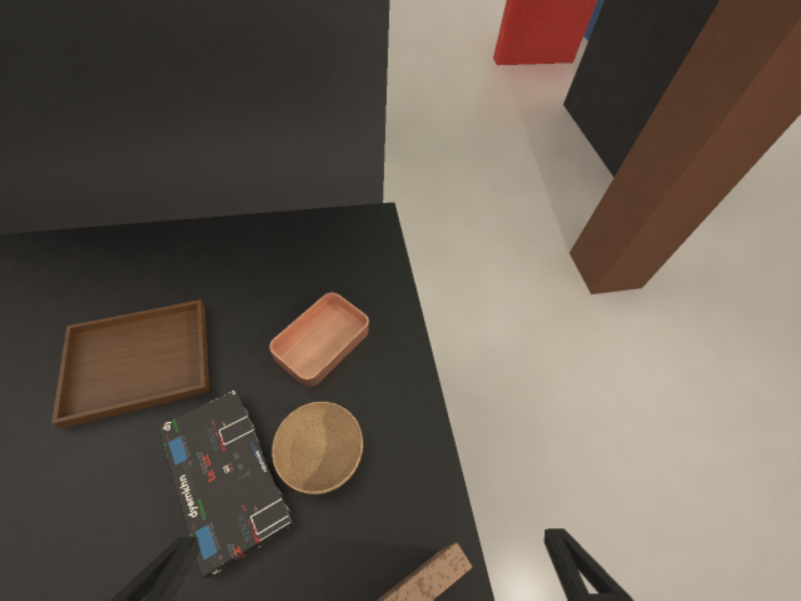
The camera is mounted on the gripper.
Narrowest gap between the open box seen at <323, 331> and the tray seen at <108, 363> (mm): 70 millimetres
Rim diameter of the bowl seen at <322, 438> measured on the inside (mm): 81 millimetres
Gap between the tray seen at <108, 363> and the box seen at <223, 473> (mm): 21 millimetres
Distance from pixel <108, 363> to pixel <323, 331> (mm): 231 millimetres
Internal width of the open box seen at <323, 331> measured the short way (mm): 62 millimetres
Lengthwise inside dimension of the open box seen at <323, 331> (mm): 98 millimetres
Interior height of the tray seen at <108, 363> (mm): 11 millimetres
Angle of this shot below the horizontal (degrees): 55 degrees
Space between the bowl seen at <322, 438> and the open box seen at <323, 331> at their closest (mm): 31 millimetres
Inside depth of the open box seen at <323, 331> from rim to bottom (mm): 19 millimetres
